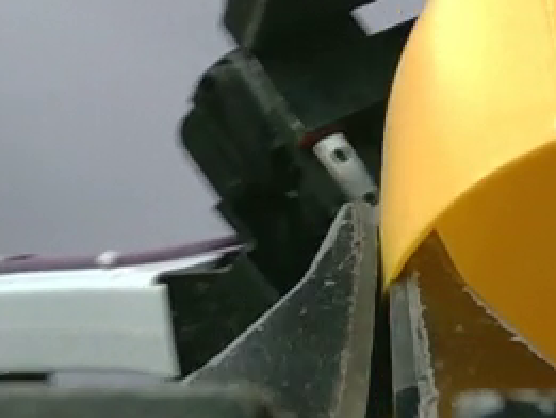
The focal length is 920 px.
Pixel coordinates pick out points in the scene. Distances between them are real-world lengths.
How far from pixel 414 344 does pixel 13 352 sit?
1.560ft

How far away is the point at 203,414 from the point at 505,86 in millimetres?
94

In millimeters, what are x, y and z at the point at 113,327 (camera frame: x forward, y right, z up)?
(486, -80, -58)

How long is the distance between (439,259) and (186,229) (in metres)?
0.77

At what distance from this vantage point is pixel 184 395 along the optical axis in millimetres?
37

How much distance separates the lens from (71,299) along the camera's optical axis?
503mm

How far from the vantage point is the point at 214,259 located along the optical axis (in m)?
0.45

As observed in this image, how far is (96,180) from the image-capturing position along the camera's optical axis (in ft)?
2.86

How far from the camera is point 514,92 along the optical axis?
0.12 m

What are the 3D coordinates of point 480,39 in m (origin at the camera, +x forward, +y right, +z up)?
(0.135, 0.031, 0.025)

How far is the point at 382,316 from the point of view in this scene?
10.1 cm

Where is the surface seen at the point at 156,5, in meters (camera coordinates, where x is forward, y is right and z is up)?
(0.862, -0.110, 0.190)

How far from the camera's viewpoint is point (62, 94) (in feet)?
2.83

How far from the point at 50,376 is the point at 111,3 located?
427 millimetres

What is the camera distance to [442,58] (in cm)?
14.0

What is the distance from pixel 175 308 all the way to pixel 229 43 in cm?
45.9

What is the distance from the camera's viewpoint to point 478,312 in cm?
9.7
